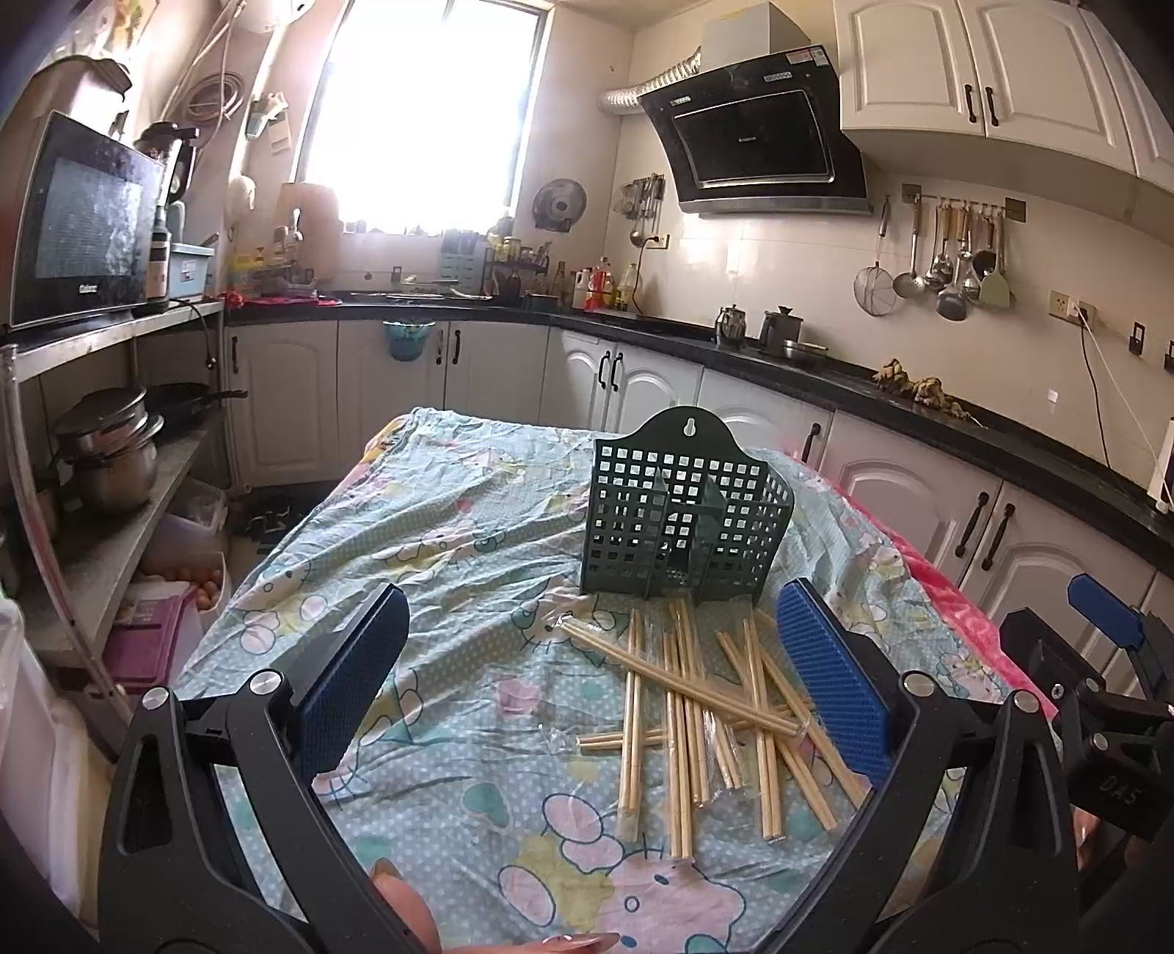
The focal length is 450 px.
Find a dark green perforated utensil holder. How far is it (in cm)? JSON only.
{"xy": [687, 511], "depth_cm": 36.8}
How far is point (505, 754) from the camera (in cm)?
22.5
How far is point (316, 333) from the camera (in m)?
1.281
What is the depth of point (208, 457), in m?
1.135
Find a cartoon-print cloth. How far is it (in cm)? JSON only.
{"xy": [462, 780], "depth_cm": 20.0}
